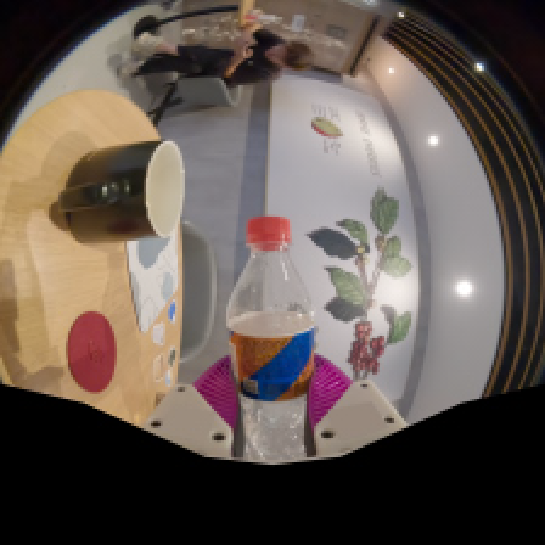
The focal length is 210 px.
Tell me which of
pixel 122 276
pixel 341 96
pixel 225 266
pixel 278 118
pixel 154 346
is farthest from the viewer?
pixel 341 96

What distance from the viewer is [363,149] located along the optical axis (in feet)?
4.521

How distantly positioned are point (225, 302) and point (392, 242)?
3.945 feet

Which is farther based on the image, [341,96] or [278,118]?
[341,96]

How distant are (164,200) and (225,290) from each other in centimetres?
111.4

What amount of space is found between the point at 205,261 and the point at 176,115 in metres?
1.460

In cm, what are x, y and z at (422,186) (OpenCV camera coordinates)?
(131.9, -75.4, 141.2)

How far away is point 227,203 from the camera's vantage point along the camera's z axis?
51.21 inches

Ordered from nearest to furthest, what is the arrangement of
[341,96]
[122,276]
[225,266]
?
[122,276], [225,266], [341,96]

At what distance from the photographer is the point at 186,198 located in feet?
4.222

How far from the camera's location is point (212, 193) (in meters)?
1.301

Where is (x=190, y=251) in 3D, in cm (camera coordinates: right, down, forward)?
(-40.8, -9.9, 100.9)

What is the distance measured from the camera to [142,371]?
270 millimetres

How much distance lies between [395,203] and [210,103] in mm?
1614

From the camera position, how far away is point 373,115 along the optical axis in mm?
1442

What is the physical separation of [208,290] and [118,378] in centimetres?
89.2

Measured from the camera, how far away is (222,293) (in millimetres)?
1247

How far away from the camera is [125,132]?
0.574 feet

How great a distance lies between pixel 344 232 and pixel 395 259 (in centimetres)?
43.4

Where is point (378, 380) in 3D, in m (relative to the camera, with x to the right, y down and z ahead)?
(0.760, 0.786, 1.245)

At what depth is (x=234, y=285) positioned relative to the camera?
125.7cm

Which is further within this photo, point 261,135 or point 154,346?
point 261,135

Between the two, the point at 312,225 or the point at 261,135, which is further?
the point at 261,135
